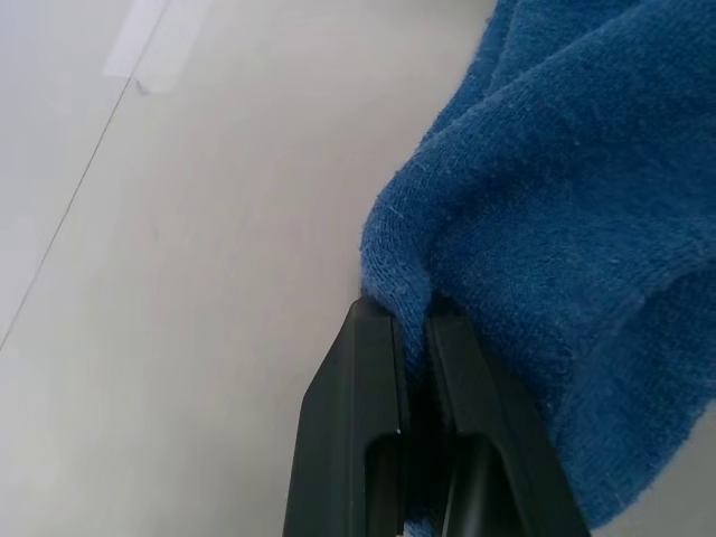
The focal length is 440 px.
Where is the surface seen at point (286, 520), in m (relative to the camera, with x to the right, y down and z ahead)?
(-0.008, 0.030, 0.052)

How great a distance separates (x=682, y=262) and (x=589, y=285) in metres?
0.015

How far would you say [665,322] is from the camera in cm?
7.5

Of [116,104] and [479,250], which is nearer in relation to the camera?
[479,250]

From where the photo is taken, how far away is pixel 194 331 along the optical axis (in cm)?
13.9

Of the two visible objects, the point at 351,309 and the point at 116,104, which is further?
the point at 116,104

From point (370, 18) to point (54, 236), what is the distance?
0.163m

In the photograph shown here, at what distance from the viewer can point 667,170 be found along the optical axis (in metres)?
0.078

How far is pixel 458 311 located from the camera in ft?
0.234

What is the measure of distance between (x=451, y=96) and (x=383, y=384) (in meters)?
0.072

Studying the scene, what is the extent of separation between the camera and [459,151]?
0.272 ft

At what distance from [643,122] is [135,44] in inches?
8.32

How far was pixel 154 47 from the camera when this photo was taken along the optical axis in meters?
0.193

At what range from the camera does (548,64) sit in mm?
81

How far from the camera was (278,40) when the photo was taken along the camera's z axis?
0.513ft

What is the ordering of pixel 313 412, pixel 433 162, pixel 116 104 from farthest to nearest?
pixel 116 104
pixel 433 162
pixel 313 412

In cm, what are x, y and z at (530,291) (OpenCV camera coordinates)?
(3.0, 0.4, 7.8)

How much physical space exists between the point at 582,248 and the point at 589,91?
2.8 cm

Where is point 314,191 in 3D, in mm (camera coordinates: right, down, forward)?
(-13, -23, 129)

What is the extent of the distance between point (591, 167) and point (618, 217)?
11 millimetres

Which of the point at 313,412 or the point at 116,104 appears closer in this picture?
the point at 313,412

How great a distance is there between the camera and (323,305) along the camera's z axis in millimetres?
115

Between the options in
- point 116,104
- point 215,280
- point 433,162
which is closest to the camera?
point 433,162
